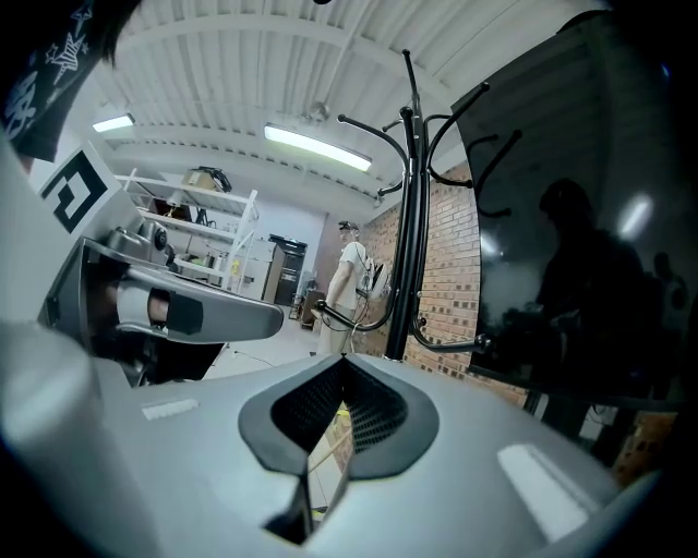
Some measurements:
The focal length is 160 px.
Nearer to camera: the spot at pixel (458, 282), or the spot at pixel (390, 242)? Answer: spot at pixel (458, 282)
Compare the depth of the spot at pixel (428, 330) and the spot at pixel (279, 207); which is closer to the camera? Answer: spot at pixel (428, 330)
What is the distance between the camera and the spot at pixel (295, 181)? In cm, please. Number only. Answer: 216
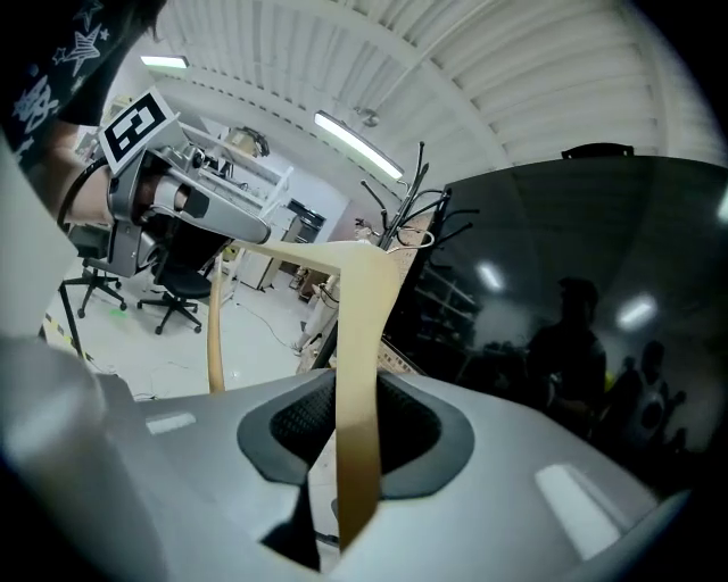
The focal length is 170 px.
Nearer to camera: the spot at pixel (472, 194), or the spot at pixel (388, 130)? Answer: spot at pixel (472, 194)
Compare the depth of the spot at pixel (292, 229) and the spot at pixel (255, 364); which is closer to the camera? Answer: spot at pixel (255, 364)
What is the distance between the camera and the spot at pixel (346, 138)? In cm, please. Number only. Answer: 136
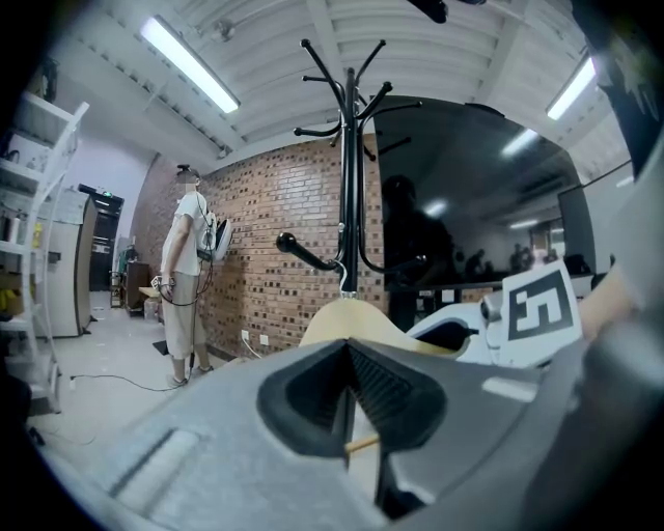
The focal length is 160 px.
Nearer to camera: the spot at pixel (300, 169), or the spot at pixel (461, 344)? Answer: spot at pixel (461, 344)
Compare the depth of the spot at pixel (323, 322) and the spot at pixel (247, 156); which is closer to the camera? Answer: spot at pixel (323, 322)
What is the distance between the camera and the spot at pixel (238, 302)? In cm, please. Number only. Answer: 125
